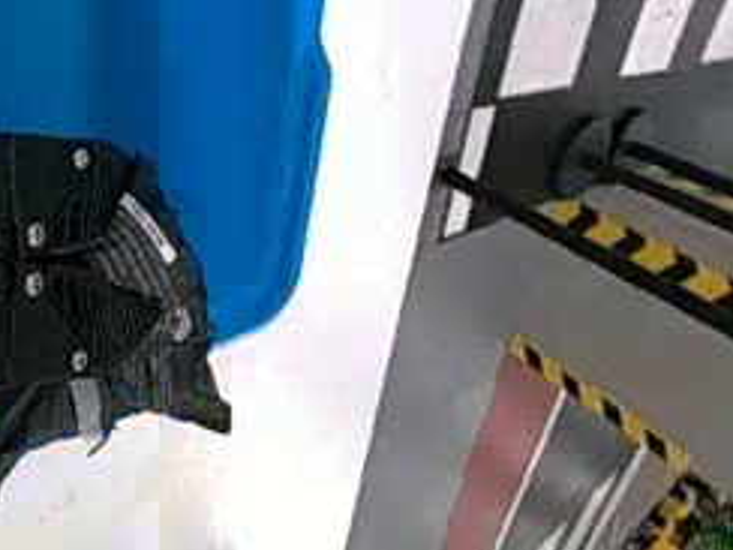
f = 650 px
Query: How far away does point [590, 512] sit from the point where this was shot?
Result: 6.13 m
Query: I need the actual distance from point [235, 467] to point [590, 512], not the on-screen one.
Result: 6.42 m
Query: At what distance from the camera does point [235, 467] appear?
Result: 0.47 m
Query: distance from camera to point [563, 287]?
Result: 2.53 m
Query: Judging from the image, how far is point [235, 22] from point [575, 476]?
Result: 5.26 m
